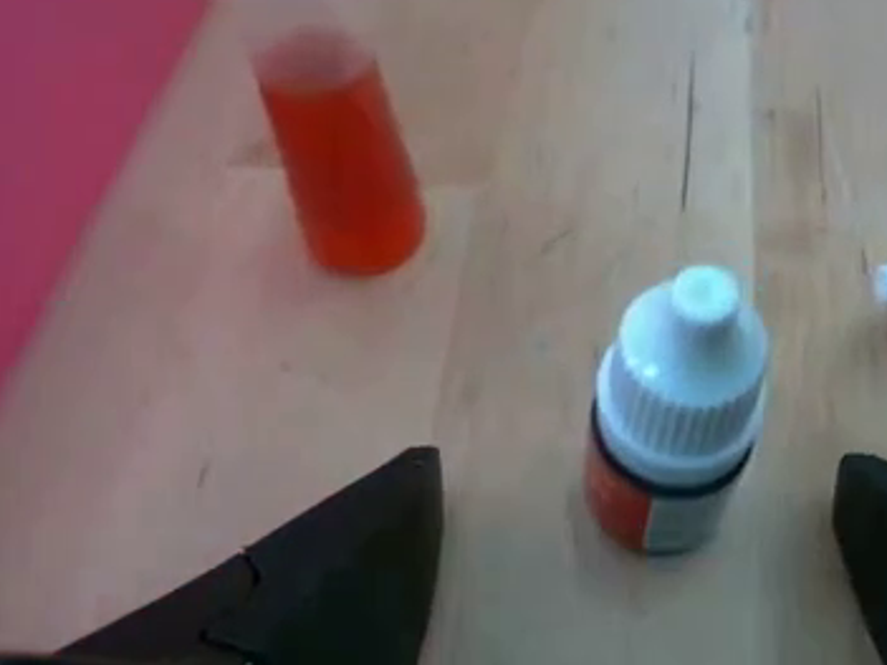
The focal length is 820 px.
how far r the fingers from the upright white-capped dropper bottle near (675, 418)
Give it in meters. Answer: around 0.035m
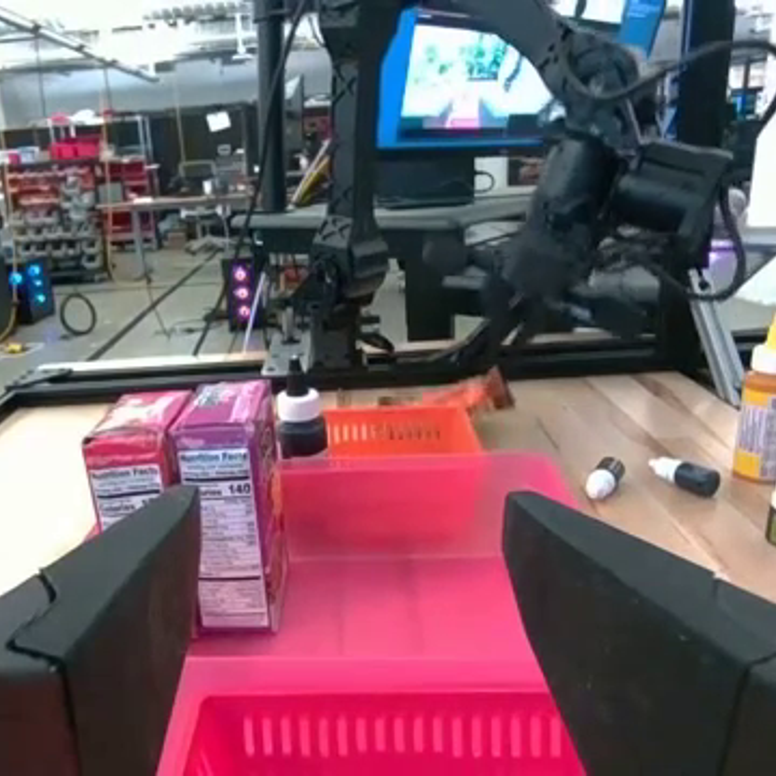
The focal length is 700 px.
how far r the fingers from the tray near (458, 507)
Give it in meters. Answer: around 0.365m
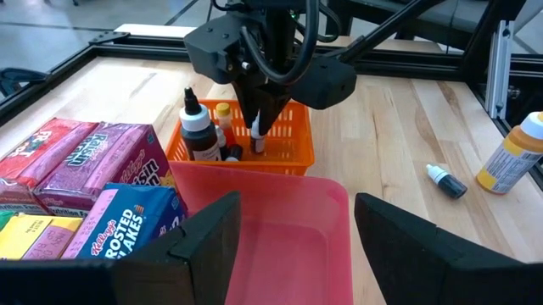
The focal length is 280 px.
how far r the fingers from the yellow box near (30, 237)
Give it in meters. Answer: around 0.135m
